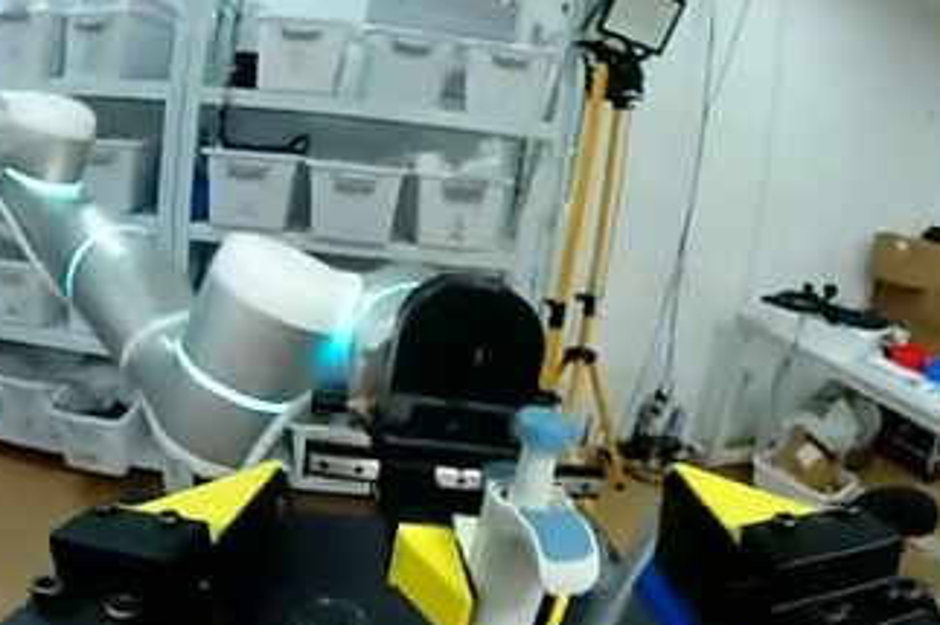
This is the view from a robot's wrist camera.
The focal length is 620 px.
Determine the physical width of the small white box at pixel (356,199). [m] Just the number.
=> 0.24
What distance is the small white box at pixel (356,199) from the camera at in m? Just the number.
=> 1.74
